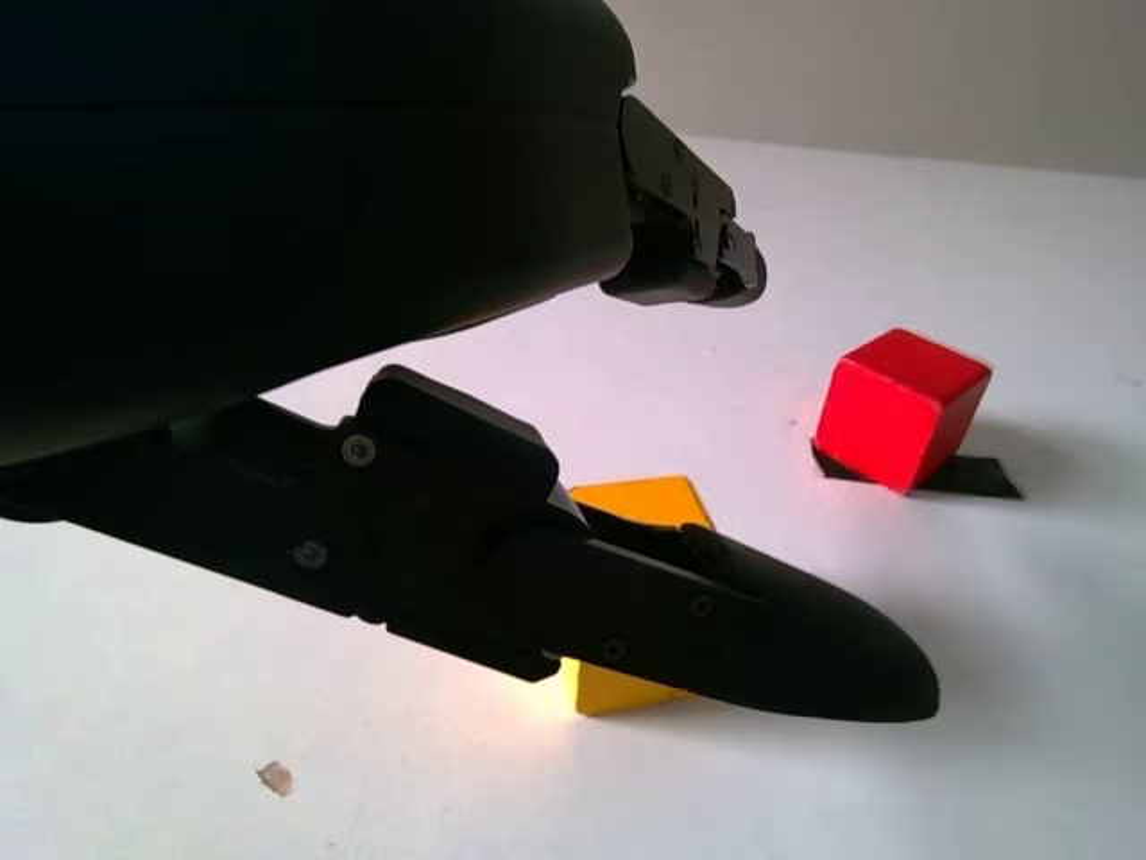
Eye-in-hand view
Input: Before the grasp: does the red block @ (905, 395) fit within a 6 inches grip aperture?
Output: yes
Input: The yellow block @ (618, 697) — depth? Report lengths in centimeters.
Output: Approximately 20.5 centimeters.
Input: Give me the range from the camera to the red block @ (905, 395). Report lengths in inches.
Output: Close to 10.6 inches.
